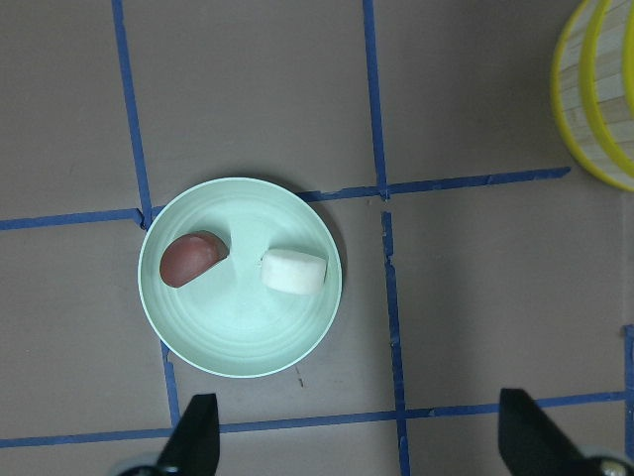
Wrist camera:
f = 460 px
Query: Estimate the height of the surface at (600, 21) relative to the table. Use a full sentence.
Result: The surface at (600, 21) is 5.1 cm above the table.
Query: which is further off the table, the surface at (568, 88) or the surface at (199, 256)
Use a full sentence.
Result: The one that's higher is the surface at (199, 256).
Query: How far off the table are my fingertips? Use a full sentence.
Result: The fingertips are 31.6 cm off the table.
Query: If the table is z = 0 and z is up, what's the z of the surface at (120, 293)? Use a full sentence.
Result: The surface at (120, 293) is 0.0 cm above the table.
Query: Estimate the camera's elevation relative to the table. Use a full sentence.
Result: The camera is 46.8 cm above the table.
